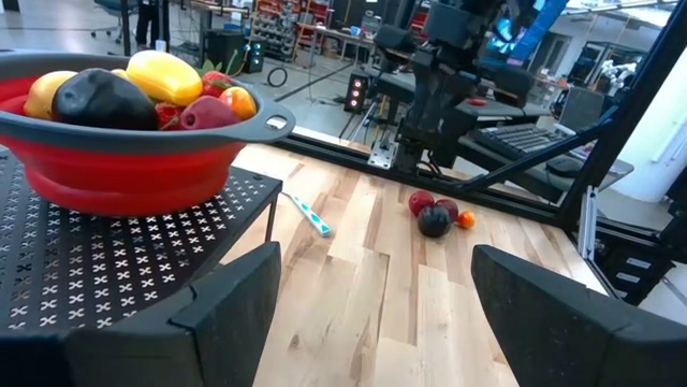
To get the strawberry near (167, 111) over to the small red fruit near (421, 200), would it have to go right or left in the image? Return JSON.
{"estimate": "right"}
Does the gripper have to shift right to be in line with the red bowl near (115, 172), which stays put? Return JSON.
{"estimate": false}
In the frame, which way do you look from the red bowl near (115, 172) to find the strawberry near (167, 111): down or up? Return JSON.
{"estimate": "up"}
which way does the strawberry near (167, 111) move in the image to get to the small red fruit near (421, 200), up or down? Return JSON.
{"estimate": "down"}
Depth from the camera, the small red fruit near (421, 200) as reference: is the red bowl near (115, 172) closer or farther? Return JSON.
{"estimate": "closer"}
